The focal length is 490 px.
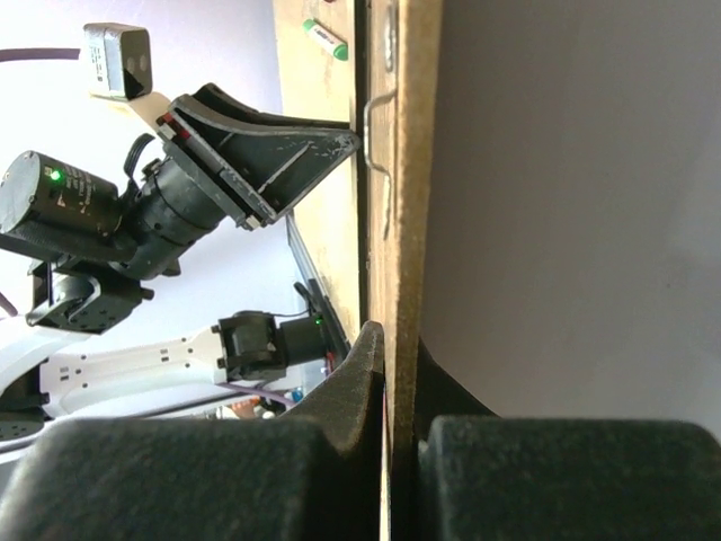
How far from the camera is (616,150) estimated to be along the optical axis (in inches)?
5.88

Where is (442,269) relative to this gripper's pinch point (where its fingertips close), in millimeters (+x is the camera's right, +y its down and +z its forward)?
(41, -18, 150)

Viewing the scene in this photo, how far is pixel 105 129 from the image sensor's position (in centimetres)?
74.3

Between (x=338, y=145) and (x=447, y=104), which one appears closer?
(x=447, y=104)

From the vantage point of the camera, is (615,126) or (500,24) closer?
(615,126)

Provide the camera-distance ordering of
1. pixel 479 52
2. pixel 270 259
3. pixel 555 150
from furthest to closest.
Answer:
pixel 270 259 → pixel 479 52 → pixel 555 150

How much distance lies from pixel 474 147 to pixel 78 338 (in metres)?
0.391

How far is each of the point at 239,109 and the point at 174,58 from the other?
0.427 meters

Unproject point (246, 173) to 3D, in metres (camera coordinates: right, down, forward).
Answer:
(-0.079, -0.068, 0.350)

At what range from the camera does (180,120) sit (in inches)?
13.04

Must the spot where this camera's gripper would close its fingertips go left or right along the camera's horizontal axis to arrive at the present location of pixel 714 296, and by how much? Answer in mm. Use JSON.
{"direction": "right", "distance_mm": 87}

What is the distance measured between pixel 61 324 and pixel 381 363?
406 mm

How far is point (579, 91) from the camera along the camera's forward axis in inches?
6.30

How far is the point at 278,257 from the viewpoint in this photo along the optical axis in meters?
0.962

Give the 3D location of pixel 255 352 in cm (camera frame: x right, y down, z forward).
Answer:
(-13.3, 10.4, 63.4)

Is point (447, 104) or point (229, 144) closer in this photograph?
point (447, 104)

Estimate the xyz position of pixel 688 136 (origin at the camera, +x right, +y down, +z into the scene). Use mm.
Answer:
(88, -36, 124)

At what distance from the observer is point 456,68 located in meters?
0.235

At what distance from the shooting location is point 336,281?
0.615 m

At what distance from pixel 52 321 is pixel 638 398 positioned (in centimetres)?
43.6

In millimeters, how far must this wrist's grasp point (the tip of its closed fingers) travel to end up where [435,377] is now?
53

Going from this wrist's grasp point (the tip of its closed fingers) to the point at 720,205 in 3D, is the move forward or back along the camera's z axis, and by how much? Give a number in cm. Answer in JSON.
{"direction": "back", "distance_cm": 3.0}

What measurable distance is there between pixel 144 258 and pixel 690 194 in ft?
1.204

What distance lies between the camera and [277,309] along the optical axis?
1.029 metres

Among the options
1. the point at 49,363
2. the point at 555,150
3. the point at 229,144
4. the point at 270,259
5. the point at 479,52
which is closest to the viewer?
the point at 555,150

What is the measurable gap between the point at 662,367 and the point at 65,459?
0.162 meters

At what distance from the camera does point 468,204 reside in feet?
0.823
